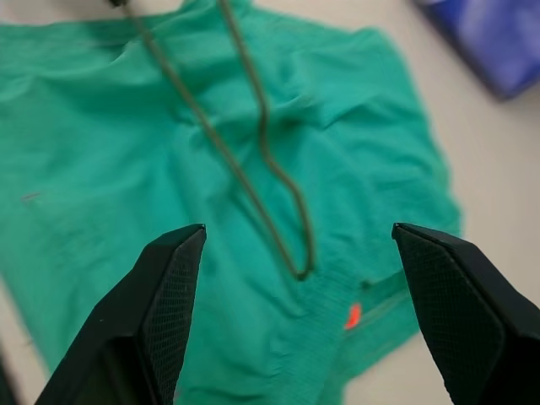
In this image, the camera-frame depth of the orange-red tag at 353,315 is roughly 22 centimetres.
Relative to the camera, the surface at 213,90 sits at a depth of 25 centimetres.
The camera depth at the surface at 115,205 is 19 centimetres.
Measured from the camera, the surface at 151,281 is 7 centimetres away.
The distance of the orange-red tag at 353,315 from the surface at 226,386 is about 10 centimetres.
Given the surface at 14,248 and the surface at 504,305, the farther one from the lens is the surface at 14,248.
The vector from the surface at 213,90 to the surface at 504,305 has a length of 23 centimetres.
